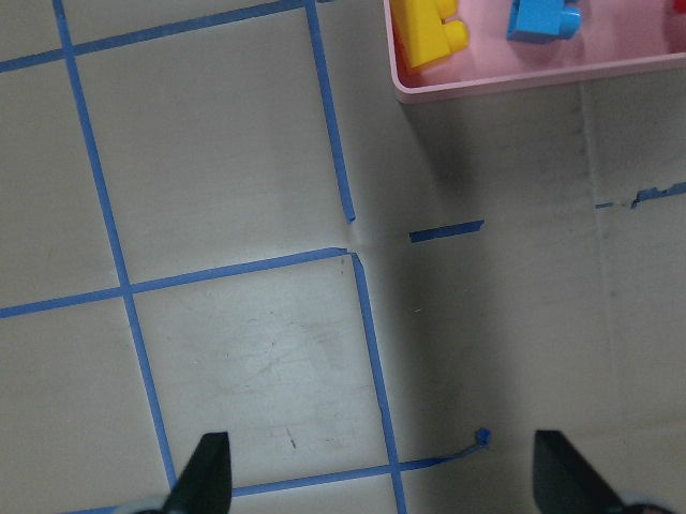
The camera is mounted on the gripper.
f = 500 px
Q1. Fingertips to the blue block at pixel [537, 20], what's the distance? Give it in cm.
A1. About 40.6 cm

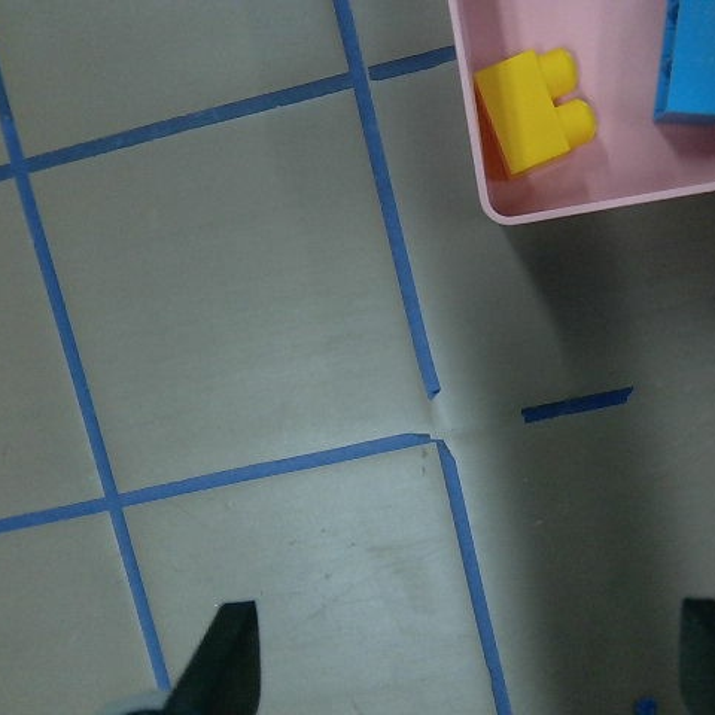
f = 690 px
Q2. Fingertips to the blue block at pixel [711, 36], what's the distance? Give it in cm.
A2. About 36.8 cm

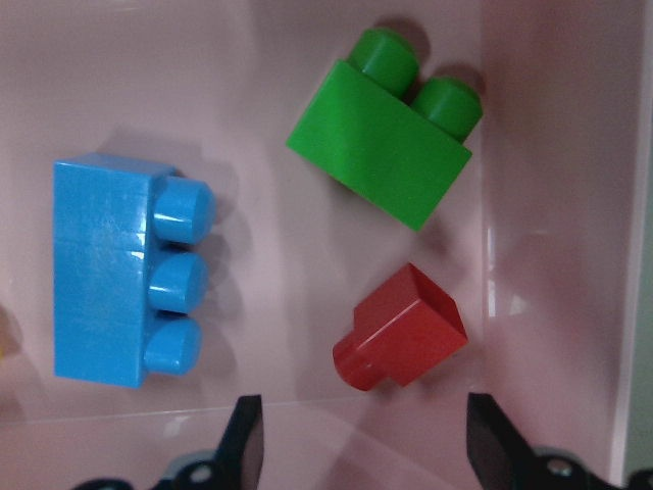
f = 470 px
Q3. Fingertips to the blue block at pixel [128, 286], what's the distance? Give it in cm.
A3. About 10.7 cm

